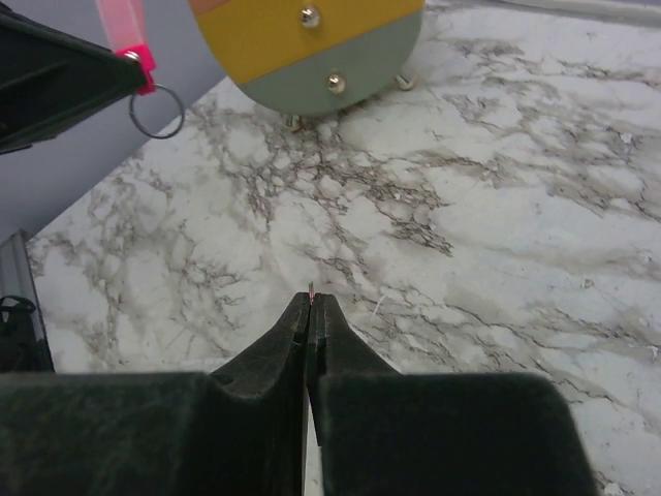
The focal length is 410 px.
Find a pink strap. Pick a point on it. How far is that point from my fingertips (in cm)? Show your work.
Where the fingertips would meet: pixel (313, 300), depth ≈ 14.9 cm
Pink strap: pixel (122, 18), depth ≈ 21.2 cm
Ahead = object depth - fingertip depth = 21.2 - 14.9 = 6.3 cm
Right of the fingertips ≈ -10.4 cm
Down from the fingertips ≈ -14.1 cm
Straight-line distance = √(ahead² + right² + down²) = √(6.3² + (-10.4)² + (-14.1)²) = 18.6 cm
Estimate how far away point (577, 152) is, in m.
0.363
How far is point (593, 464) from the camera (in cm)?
24.0
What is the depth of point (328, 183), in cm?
46.0
